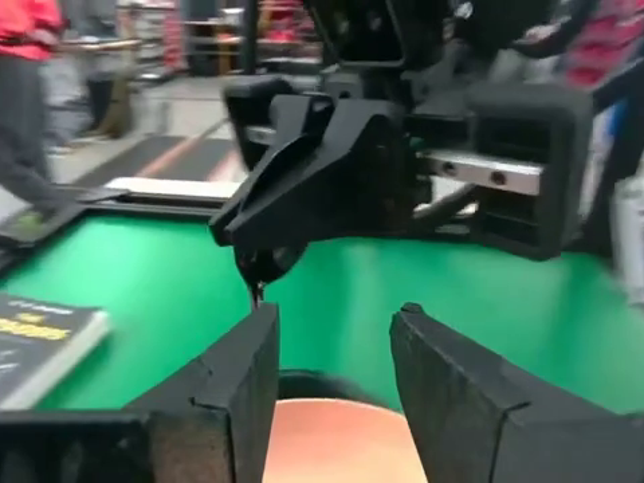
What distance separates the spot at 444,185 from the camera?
About 20 centimeters from the camera.
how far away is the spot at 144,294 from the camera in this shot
Roughly 49 centimeters.
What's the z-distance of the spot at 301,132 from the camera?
I'd say 20 centimeters.
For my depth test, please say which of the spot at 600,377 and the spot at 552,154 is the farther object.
That's the spot at 600,377.
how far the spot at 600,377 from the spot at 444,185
My estimate is 34 centimeters.
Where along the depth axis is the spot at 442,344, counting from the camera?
Maybe 8 centimeters.
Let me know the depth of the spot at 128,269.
Depth: 54 centimeters.
